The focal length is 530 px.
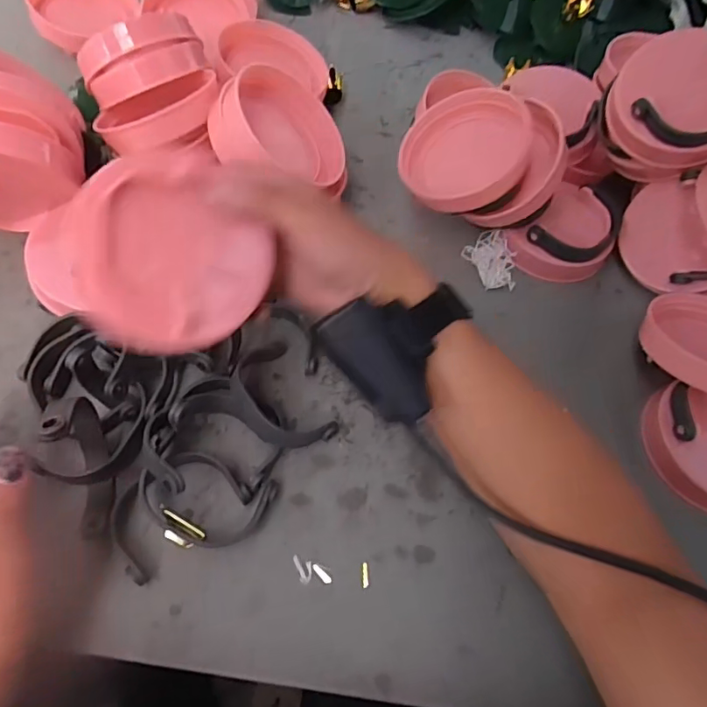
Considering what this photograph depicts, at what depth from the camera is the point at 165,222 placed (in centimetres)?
24.8

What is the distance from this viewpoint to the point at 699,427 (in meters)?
0.345

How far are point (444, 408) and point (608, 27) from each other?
553 millimetres

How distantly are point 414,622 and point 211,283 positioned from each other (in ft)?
0.721

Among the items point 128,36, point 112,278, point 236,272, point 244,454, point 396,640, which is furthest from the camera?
point 128,36

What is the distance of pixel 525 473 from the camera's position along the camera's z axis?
28.4cm

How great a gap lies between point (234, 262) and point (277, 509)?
15.3 centimetres

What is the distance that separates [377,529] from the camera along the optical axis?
0.325 meters

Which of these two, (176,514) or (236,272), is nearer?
(236,272)

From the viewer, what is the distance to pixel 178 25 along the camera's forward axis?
415mm

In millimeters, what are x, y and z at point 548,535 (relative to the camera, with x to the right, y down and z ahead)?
(100, 93, 274)

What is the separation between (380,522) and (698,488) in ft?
0.665

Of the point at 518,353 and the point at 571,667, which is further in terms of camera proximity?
the point at 518,353

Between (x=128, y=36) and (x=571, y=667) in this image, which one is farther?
(x=128, y=36)

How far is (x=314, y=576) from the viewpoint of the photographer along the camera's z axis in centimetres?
31.0

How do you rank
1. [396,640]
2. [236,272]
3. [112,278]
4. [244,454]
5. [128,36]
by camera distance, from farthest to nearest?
[128,36] > [244,454] > [396,640] > [236,272] > [112,278]

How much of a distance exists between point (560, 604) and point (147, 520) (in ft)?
0.773

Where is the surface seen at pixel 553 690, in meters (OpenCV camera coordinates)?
(0.106, 0.179, 0.283)

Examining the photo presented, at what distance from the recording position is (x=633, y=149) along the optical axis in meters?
0.384

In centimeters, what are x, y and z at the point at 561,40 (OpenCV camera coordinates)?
(21.4, -32.2, 54.9)

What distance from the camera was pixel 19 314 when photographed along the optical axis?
37.4cm

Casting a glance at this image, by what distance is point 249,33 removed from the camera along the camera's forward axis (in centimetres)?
44.4

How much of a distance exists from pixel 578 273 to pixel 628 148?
0.094 m
